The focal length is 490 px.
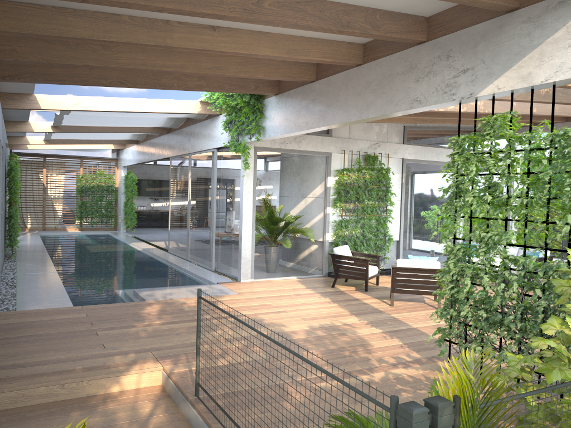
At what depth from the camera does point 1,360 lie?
16.0ft

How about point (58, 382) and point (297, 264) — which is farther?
point (297, 264)

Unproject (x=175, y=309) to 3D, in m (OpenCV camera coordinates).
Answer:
(-1.61, 1.39, 7.25)

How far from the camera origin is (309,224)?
1038cm

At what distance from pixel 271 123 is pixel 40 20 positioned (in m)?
4.45

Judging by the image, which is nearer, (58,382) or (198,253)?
(58,382)

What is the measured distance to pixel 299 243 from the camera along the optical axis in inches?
405

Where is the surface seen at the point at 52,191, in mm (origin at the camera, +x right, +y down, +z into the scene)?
(-9821, -950, 20810)

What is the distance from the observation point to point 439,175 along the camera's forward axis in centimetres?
1208

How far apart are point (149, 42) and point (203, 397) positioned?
3478mm

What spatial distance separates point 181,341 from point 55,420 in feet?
5.86

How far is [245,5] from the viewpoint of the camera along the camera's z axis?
170 inches

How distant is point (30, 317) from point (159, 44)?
401cm

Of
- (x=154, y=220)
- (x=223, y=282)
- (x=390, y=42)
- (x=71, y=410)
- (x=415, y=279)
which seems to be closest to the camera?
(x=71, y=410)

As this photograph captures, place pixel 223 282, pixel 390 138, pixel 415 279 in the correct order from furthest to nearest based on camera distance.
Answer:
pixel 390 138 > pixel 223 282 > pixel 415 279

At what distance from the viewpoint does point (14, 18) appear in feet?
14.6

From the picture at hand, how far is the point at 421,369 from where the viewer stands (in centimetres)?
499

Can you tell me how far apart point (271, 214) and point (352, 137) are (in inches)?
101

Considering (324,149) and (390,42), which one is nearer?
(390,42)

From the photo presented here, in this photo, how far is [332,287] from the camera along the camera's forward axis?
9326 mm

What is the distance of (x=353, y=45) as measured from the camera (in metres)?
6.23

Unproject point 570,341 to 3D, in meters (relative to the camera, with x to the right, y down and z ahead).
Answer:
(1.35, 0.61, 2.35)

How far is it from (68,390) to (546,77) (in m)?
4.93
